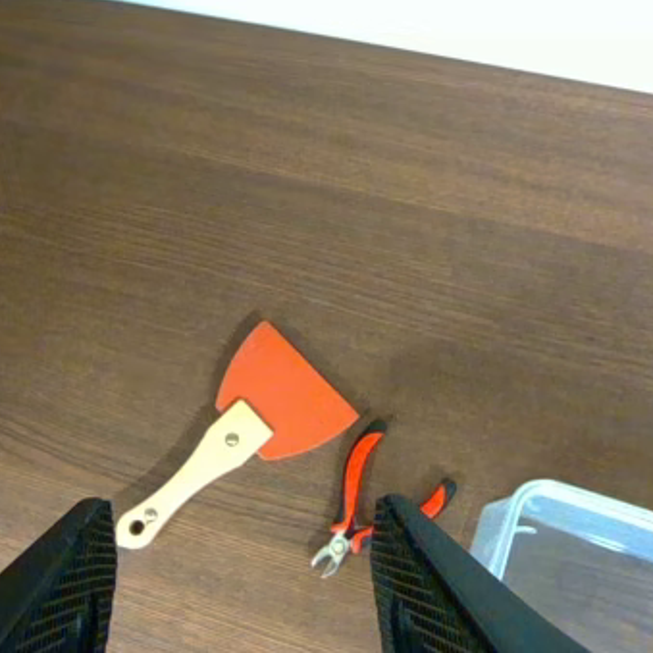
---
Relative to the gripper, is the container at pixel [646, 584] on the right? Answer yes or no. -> yes
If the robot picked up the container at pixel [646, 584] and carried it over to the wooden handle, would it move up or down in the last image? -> up
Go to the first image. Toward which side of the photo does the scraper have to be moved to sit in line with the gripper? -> left
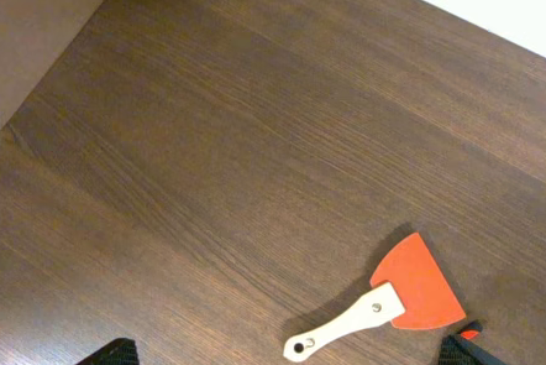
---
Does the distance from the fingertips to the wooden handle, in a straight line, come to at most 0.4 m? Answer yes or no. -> yes
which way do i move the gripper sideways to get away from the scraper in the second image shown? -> left
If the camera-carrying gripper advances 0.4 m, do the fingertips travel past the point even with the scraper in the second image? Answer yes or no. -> yes
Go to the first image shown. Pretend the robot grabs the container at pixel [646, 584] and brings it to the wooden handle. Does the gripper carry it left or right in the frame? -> left
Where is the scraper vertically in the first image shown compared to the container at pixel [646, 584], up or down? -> up
